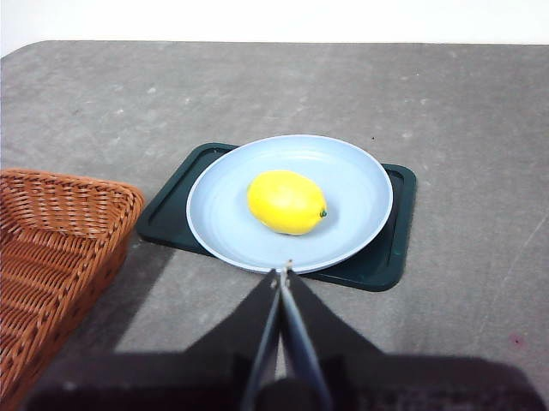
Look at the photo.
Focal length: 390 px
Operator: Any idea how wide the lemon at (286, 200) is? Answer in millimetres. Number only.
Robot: 69
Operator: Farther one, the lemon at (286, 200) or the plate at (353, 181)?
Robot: plate
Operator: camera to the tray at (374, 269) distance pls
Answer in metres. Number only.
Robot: 0.331
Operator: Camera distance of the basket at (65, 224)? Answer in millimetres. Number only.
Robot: 397
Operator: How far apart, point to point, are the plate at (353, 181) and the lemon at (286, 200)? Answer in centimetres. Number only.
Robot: 10.1
